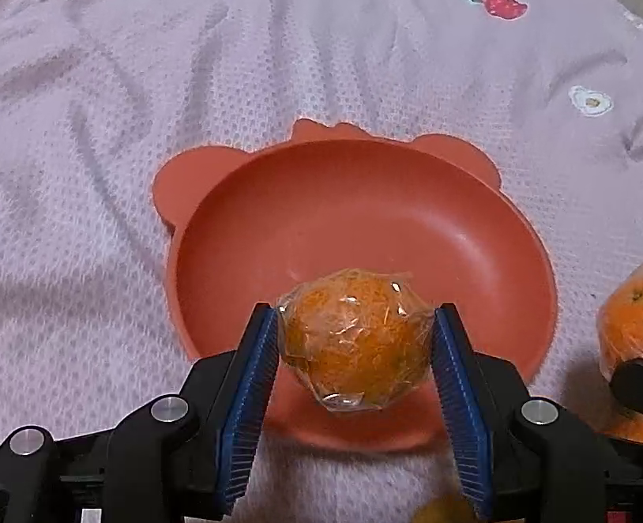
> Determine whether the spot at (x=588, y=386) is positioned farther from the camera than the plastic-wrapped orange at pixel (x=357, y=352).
Yes
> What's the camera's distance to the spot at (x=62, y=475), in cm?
7.0 cm
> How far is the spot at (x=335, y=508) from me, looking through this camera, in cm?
15.4 cm
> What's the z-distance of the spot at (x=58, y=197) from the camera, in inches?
7.0 in
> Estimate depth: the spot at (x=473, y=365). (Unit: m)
0.094 m
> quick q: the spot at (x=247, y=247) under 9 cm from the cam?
No
